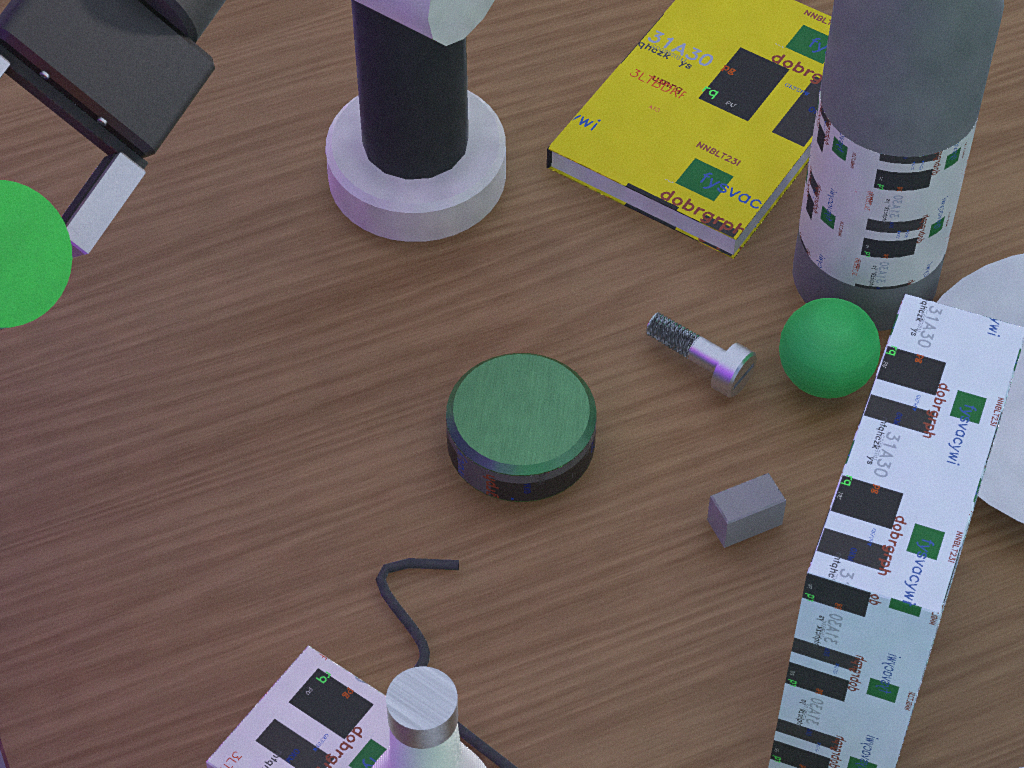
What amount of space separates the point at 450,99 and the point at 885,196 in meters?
0.263

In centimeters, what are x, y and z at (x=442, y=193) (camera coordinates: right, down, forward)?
(-4.2, -11.5, 138.3)

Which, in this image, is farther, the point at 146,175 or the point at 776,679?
the point at 146,175

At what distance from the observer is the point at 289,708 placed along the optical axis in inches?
46.67

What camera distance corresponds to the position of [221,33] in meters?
1.512

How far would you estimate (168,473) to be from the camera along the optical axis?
1305mm

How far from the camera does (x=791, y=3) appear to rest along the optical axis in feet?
4.927

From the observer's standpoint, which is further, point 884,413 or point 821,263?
point 821,263

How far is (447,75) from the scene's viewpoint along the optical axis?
4.359ft

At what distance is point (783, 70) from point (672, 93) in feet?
0.245

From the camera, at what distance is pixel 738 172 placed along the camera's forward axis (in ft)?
4.641

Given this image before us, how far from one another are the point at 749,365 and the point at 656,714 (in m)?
0.225

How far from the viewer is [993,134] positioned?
1459mm

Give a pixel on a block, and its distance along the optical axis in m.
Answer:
(746, 510), 1.258 m

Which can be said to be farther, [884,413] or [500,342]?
[500,342]

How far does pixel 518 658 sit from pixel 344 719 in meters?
0.107

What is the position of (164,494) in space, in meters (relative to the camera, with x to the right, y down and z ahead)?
(-0.197, 0.063, 1.296)

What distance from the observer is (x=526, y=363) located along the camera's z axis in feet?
4.289
